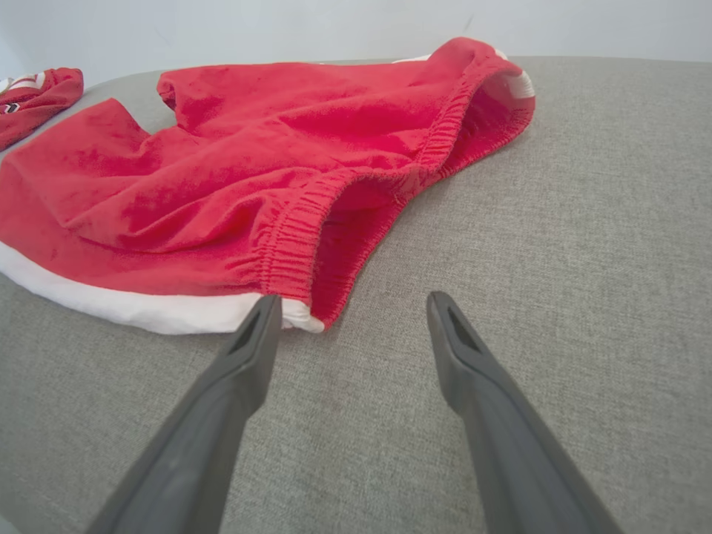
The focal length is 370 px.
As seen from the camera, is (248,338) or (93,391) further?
(93,391)

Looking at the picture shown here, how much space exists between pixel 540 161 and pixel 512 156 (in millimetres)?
15

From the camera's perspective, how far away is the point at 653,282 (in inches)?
5.51

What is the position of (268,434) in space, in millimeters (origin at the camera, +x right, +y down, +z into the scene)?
(-32, 63, 133)

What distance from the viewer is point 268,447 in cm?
13.0

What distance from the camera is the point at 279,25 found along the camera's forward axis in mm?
631

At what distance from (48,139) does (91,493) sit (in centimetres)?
22.0

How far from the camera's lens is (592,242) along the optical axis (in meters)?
0.16

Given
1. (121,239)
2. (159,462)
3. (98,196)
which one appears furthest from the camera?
(98,196)

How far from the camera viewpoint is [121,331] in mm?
181

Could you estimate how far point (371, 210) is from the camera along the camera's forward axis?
0.19 m

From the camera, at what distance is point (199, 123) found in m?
0.28

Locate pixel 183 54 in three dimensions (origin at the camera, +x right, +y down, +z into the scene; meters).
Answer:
(-0.333, -0.412, 0.740)

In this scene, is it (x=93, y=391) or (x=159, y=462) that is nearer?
(x=159, y=462)

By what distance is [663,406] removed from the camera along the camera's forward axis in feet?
0.37

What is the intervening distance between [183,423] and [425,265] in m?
0.12

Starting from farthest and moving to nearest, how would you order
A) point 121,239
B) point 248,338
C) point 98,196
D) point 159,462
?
1. point 98,196
2. point 121,239
3. point 248,338
4. point 159,462

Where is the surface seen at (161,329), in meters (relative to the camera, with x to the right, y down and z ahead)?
(-0.093, 0.030, 0.175)

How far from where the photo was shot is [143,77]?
479 millimetres

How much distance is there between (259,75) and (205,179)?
0.14 metres

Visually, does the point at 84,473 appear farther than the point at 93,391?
No

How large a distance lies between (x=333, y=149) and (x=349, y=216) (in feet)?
0.14

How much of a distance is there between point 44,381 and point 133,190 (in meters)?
0.11
